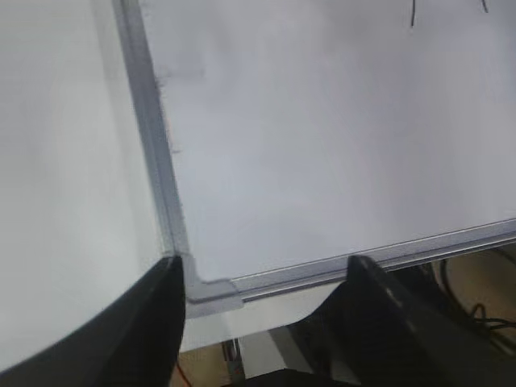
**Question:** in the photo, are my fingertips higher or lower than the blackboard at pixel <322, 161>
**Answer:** lower

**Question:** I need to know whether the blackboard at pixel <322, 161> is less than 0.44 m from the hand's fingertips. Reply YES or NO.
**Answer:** YES

